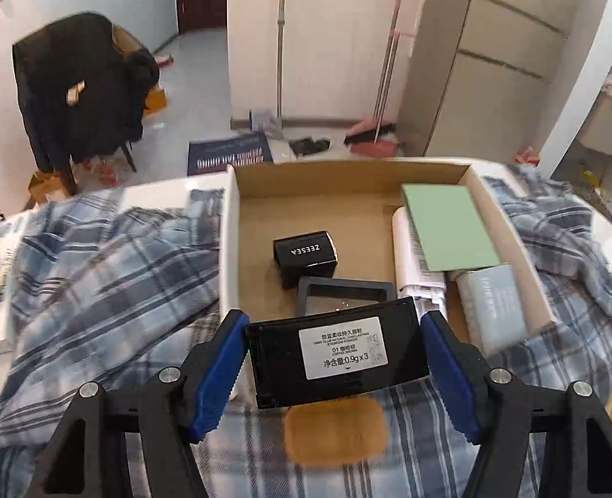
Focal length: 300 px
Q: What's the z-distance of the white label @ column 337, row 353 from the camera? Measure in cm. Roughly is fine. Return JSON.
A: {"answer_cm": 10}
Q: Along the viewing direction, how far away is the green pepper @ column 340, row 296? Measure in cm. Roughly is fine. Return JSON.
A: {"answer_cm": null}
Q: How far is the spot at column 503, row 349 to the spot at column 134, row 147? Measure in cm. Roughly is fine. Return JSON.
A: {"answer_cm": 188}
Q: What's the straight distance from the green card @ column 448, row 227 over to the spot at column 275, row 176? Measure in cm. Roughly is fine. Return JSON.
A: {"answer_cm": 16}
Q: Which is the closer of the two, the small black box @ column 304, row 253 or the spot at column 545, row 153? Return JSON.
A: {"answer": "small black box @ column 304, row 253"}
